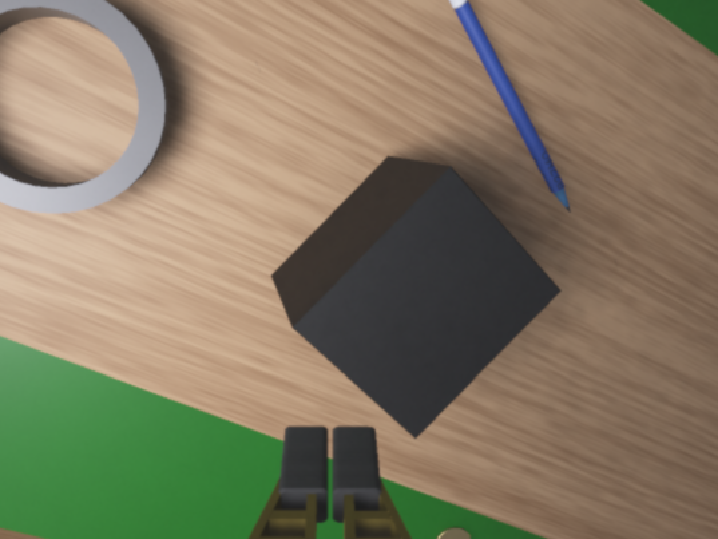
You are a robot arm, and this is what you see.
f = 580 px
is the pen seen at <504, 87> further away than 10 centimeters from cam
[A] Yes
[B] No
[A]
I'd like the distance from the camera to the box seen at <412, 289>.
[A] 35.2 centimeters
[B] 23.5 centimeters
[B]
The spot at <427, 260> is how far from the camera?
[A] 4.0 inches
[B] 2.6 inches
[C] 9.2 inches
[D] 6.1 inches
[C]
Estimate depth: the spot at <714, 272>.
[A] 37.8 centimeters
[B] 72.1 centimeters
[A]
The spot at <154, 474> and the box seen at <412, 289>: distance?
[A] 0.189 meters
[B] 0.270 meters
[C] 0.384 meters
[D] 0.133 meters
[A]
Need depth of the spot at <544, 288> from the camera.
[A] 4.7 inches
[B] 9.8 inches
[B]
